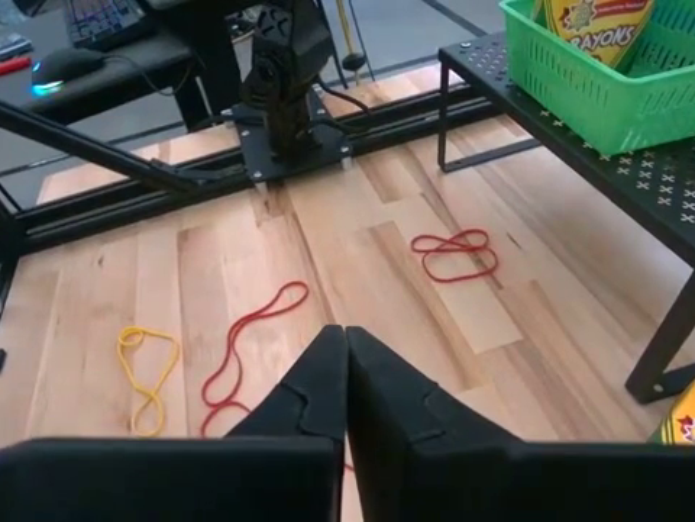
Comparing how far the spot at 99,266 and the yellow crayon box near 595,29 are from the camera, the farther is the spot at 99,266.
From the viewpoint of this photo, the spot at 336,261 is 46 cm away.
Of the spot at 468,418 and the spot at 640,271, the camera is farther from the spot at 640,271.
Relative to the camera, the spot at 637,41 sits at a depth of 36 cm.
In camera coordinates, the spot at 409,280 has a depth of 44 cm.
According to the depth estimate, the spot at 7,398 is 39 cm from the camera.
